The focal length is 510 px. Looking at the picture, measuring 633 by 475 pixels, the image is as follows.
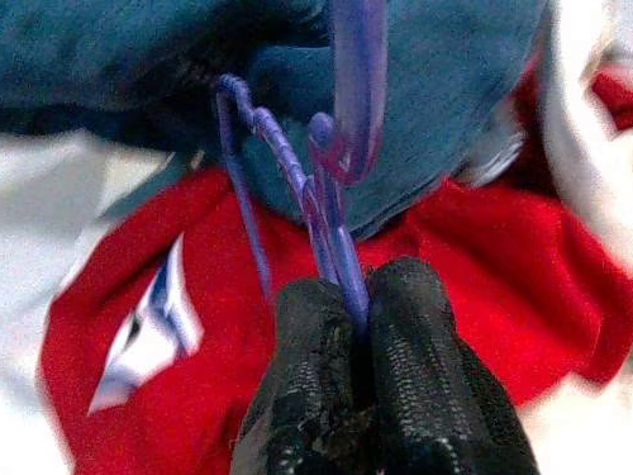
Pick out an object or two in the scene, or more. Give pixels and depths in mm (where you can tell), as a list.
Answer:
- blue denim [113, 34]: 171 mm
- thin purple hanger [346, 85]

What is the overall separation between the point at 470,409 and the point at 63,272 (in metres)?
0.30

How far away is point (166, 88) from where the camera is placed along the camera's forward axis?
0.20 m

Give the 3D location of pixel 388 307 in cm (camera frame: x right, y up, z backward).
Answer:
(1.1, -1.1, -7.8)

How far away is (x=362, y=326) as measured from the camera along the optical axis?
0.262 ft

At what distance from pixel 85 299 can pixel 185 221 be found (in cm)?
5.9

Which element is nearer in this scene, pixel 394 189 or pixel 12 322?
pixel 394 189

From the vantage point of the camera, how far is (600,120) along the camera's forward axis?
0.23 meters

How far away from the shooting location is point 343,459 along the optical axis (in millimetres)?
60

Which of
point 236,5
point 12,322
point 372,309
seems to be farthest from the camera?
point 12,322

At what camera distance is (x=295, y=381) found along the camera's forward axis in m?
0.06

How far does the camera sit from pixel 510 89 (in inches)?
7.92

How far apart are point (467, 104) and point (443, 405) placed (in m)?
0.16

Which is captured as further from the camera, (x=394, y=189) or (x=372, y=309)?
(x=394, y=189)

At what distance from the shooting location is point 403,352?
0.07 metres

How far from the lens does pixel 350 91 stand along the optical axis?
0.07m

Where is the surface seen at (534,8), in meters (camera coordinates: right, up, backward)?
(0.085, 0.089, -0.199)

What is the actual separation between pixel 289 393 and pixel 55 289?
0.917ft
